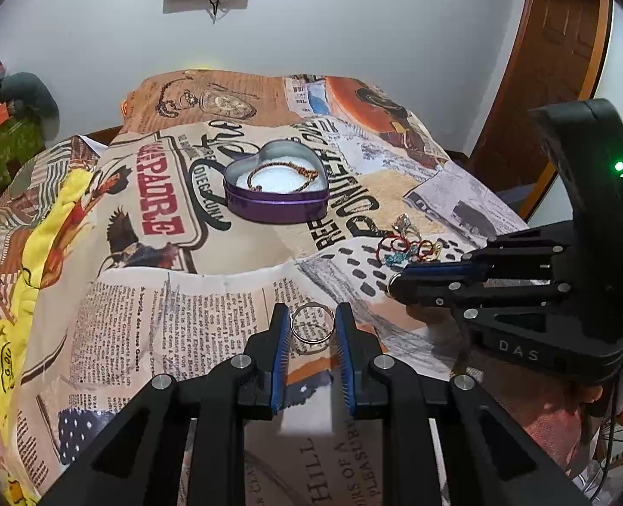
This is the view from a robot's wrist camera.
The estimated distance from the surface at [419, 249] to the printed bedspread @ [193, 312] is 7 inches.
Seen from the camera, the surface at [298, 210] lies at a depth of 9 inches.
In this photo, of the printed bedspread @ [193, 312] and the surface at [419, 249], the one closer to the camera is the printed bedspread @ [193, 312].
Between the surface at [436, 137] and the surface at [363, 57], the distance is 37 inches.
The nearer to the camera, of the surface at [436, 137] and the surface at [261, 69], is the surface at [261, 69].
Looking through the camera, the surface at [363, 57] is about 47 inches away.
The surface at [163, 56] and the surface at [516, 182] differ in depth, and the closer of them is the surface at [163, 56].
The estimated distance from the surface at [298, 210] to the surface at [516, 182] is 79 inches.
